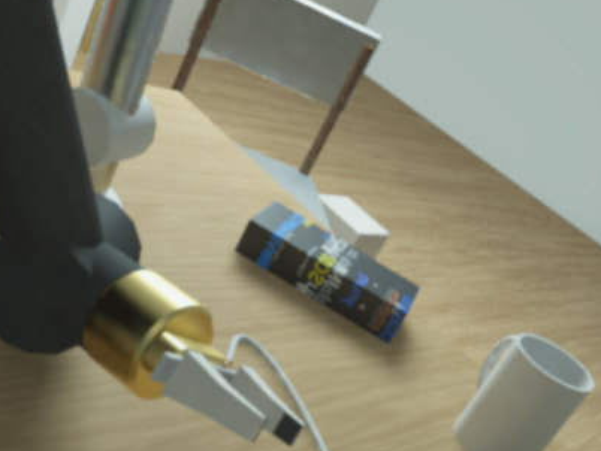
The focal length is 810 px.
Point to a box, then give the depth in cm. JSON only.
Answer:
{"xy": [328, 271], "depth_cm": 85.4}

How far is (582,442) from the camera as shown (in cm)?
258.4

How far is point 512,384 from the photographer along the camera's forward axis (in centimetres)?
70.8

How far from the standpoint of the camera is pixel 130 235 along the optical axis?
0.591 meters

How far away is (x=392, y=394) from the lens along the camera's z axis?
76.6 cm

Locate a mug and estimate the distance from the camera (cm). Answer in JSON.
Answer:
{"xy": [521, 403], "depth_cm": 70.3}

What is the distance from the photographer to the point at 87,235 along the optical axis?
52.4 centimetres

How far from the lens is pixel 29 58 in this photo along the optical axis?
0.425 metres

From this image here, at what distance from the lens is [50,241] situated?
50.6 centimetres

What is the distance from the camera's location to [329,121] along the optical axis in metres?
2.050
